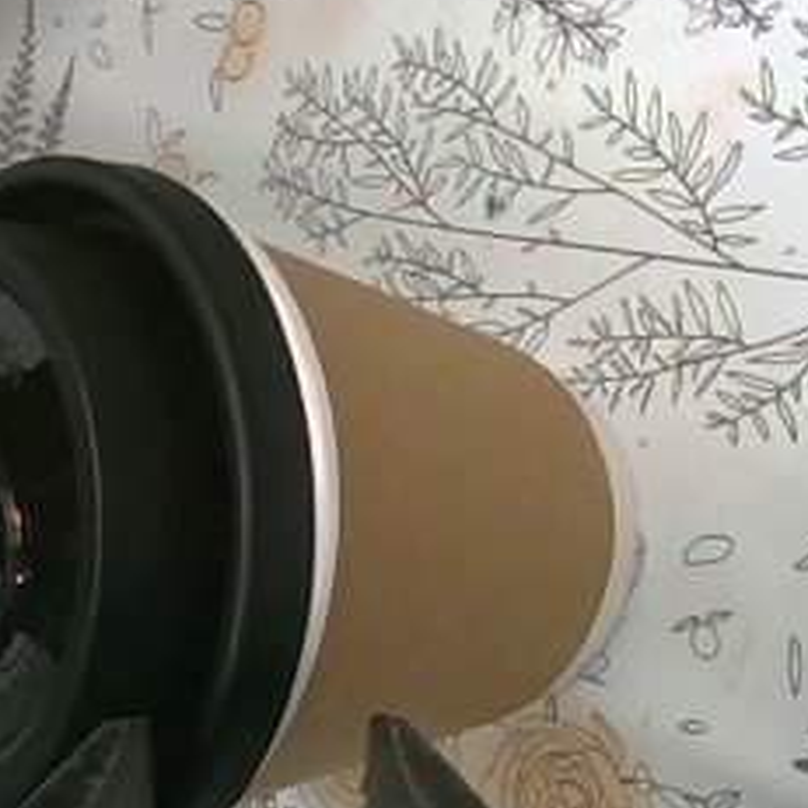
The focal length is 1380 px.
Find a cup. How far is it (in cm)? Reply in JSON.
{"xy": [295, 508], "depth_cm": 14.6}
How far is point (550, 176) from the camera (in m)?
0.23
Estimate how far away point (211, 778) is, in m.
0.15
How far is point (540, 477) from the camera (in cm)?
19.6
